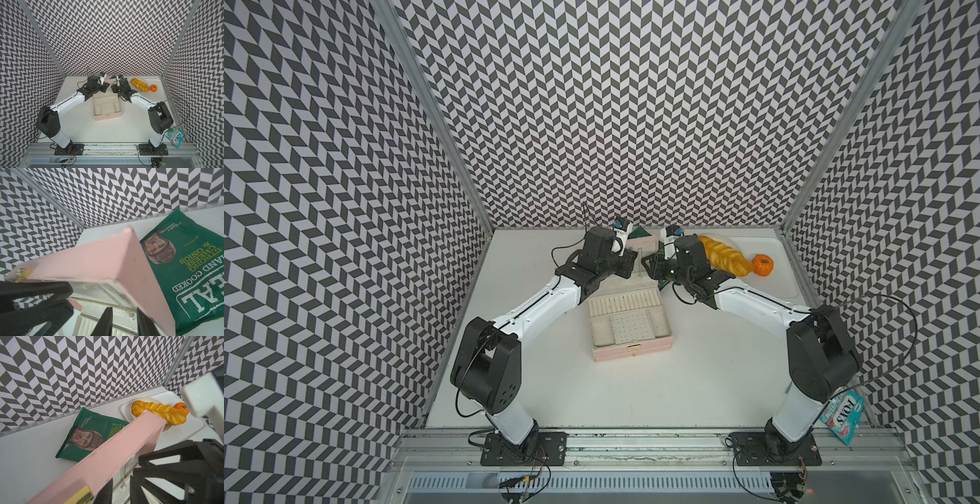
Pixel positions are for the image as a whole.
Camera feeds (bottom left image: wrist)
Question: Along the viewing direction, how far away is the green crisp bag at (89, 430)?
Answer: approximately 35.4 cm

Question: Say which is nearer to the lens: the point at (166, 358) or the point at (120, 443).
Answer: the point at (120, 443)

Question: camera-to-point at (40, 444) minus camera-to-point at (7, 383)?
Answer: approximately 7.0 cm

Question: Say whether the point at (112, 404) is located less than 79 cm from the camera that shot this. Return a boolean.
Answer: true

Question: Give me the depth of the point at (173, 343).
Answer: approximately 44.8 cm

Question: Is the point at (209, 424) in excess of 99 cm from the lens? Return a boolean.
Answer: false

